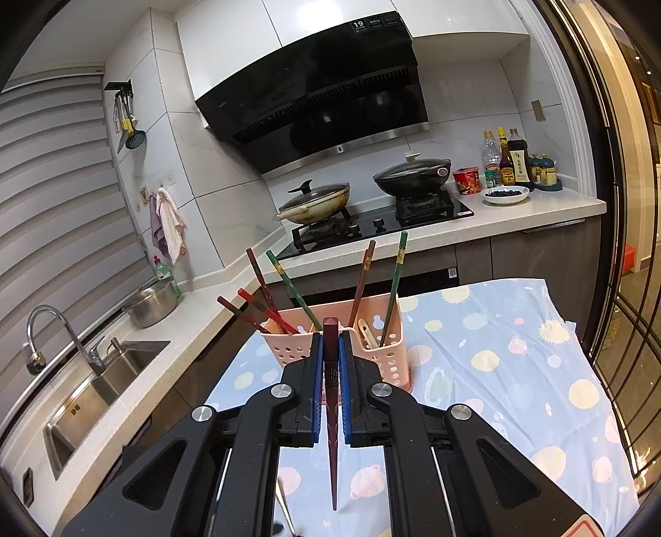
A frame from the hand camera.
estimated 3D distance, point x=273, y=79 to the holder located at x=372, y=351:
997 mm
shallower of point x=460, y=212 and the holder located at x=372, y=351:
the holder located at x=372, y=351
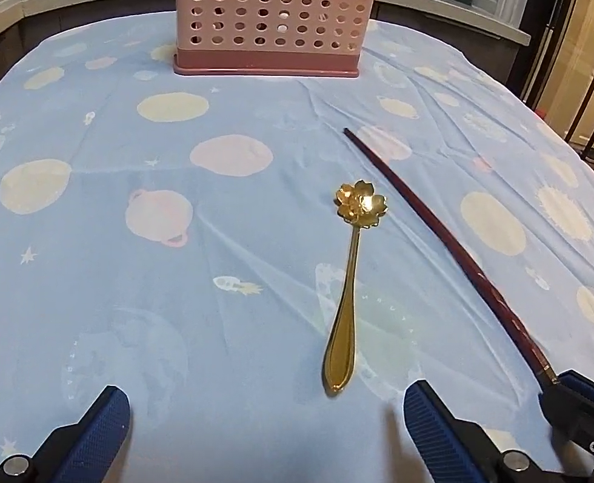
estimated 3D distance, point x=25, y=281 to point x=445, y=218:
227 mm
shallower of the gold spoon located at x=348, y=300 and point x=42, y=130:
the gold spoon located at x=348, y=300
